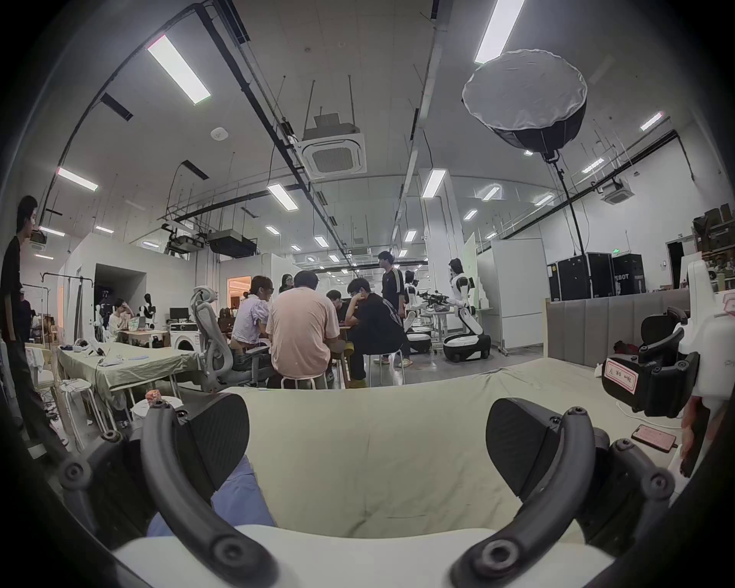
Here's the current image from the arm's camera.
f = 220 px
Would you say pixel <430, 129> is behind pixel <528, 234>, depth-wise, from the camera's view? (Y/N)
Answer:
N
Which is the far one, pixel <293, 397> or pixel <549, 195>?
Answer:
Pixel <549, 195>, I'd say.
Does pixel <420, 173> lie farther from the camera than pixel <544, 266>? (Y/N)
Answer:
Y
6m — is pixel <436, 118> closer than that to the camera? (Y/N)
Answer:
Y
